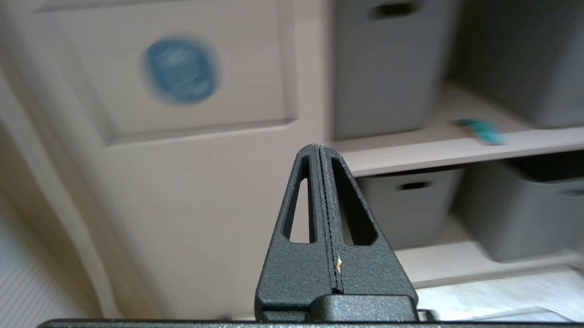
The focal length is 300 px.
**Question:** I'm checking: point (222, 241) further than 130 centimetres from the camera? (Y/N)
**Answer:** N

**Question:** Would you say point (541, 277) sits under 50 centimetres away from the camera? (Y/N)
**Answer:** N

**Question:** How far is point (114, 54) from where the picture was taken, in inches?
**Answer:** 15.6 inches.

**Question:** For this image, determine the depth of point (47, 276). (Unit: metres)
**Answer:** 0.497 metres or so.

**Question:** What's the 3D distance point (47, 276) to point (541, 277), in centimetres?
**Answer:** Straight line: 118.1 centimetres.

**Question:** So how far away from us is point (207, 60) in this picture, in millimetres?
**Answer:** Roughly 419 millimetres from the viewpoint.

